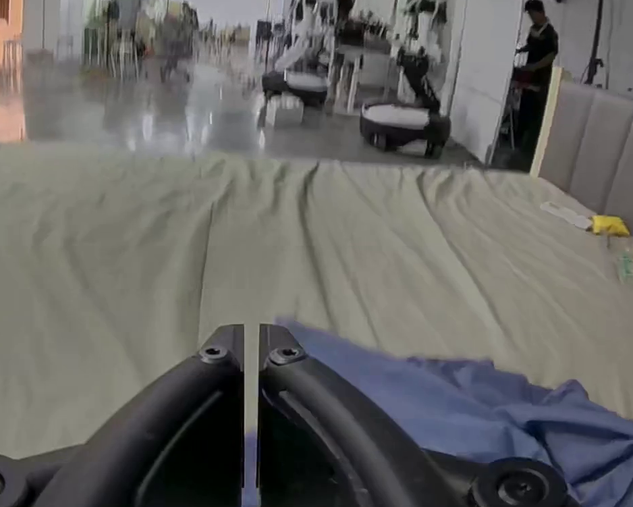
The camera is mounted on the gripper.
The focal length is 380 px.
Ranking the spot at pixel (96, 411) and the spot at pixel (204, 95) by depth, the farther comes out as the spot at pixel (204, 95).
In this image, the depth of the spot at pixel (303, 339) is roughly 0.45 meters.
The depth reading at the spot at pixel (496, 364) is 0.46 meters.
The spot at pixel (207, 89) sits 4.37 meters from the camera.
